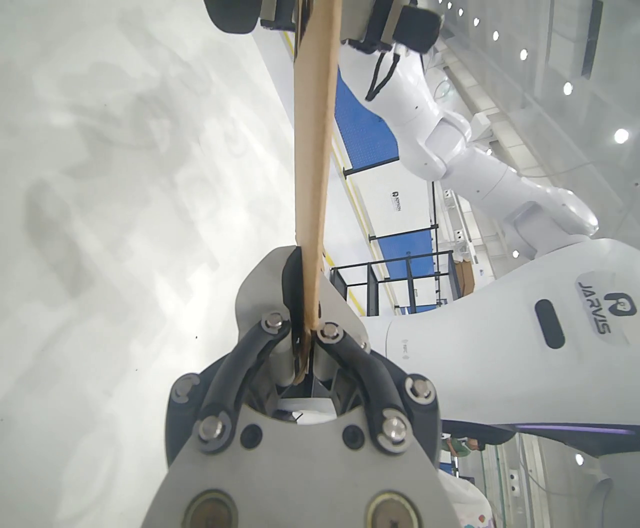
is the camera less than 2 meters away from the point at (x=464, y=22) no
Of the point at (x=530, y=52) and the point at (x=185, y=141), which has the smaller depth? Closer: the point at (x=185, y=141)
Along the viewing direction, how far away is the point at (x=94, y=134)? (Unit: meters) It's 0.20 meters away.
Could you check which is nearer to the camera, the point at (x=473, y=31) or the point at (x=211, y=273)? the point at (x=211, y=273)
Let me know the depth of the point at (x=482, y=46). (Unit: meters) It's 4.32 meters away.
